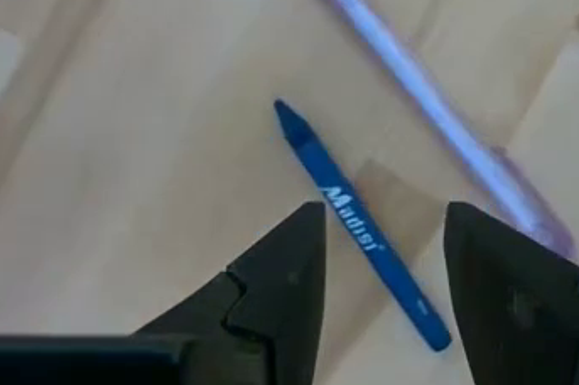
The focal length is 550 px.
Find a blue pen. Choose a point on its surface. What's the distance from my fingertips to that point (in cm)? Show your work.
Where the fingertips would meet: at (395, 230), depth ≈ 11.0 cm
Blue pen: at (358, 223), depth ≈ 15.9 cm
Forward = object depth - fingertip depth = 15.9 - 11.0 = 4.9 cm
Right of the fingertips ≈ -0.6 cm
Down from the fingertips ≈ 0.7 cm
Straight-line distance = sqrt(forward^2 + right^2 + down^2) = sqrt(4.9^2 + (-0.6)^2 + 0.7^2) = 5.0 cm
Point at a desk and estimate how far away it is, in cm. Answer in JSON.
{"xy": [21, 80], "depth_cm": 14.2}
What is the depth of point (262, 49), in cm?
15.6
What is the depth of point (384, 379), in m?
0.168
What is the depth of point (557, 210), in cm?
17.9
